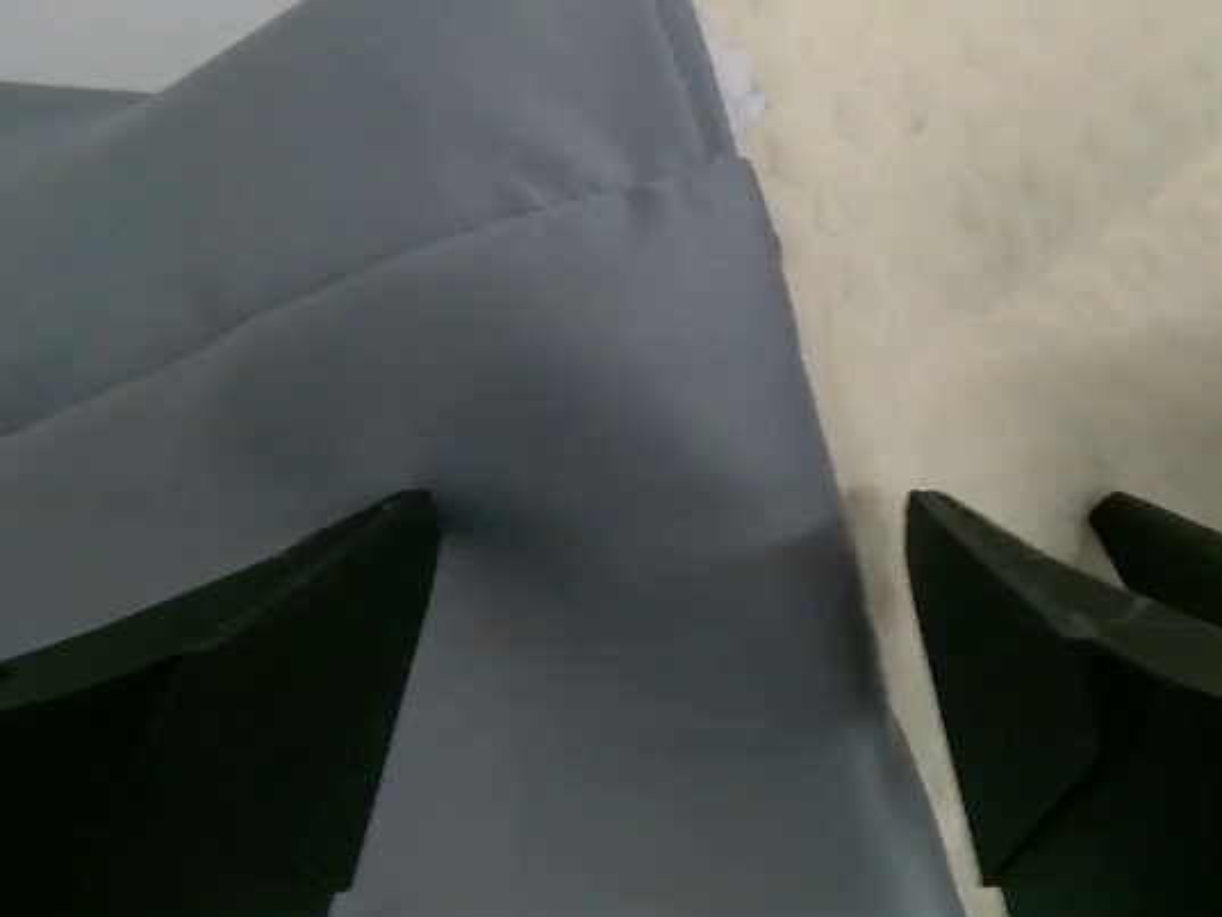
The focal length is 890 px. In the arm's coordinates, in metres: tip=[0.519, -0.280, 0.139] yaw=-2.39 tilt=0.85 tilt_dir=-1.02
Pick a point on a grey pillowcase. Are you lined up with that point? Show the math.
Grey pillowcase: pixel (431, 185)
Where the gripper would land, going straight down: (663, 509)
Gap right in the picture ≈ -0.036 m
Gap up in the picture ≈ 0.054 m
Picture right, in the arm's axes = (cos(yaw), sin(yaw)) = (cos(-2.39), sin(-2.39)) = (-0.731, -0.683)
Picture up, in the arm's axes = (-sin(yaw), cos(yaw)) = (0.683, -0.731)
Move = gap right × picture right + gap up × picture up = -0.036 × (-0.731, -0.683) + 0.054 × (0.683, -0.731) = (0.063, -0.015) m
Target = tip + move = (0.519, -0.280) + (0.063, -0.015) = (0.582, -0.295) m
Length of the move = √(0.063² + (-0.015)²) = 0.065 m
Lined up (within 0.02 m)? 0.065 ≥ 0.02, so no
